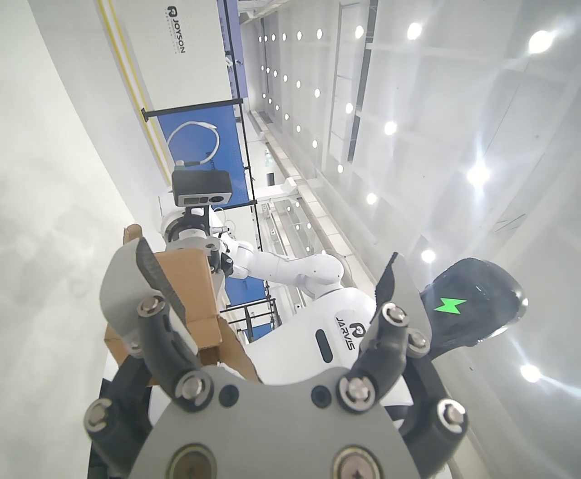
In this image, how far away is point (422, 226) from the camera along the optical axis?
4.03 metres

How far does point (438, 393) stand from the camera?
6.5 cm

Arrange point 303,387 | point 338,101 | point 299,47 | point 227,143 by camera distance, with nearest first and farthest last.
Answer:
point 303,387
point 227,143
point 338,101
point 299,47

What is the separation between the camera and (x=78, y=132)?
459 millimetres

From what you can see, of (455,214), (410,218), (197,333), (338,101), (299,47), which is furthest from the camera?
(299,47)

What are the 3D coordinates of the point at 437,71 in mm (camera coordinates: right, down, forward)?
(2409, -2593, 3038)

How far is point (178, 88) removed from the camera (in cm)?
240.3

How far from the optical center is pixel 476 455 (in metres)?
3.26

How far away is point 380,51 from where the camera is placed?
3.73m

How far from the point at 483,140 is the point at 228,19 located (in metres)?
3.64

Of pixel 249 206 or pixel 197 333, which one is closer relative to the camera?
pixel 197 333

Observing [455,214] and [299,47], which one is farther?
[299,47]

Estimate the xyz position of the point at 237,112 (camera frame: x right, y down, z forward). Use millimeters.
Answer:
(-537, -1765, 2874)

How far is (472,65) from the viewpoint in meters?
2.62

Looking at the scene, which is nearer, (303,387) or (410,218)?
(303,387)

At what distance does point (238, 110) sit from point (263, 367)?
3.10 meters

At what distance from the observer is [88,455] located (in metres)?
0.31

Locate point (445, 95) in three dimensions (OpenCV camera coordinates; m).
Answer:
(2.533, -2.231, 3.069)

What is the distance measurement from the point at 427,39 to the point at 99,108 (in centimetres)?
440.2

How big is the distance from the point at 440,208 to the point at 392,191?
0.98 metres

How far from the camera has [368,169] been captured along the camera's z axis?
4837 mm

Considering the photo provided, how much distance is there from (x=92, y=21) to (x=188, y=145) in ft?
4.77

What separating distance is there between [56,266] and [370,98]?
540.6 centimetres
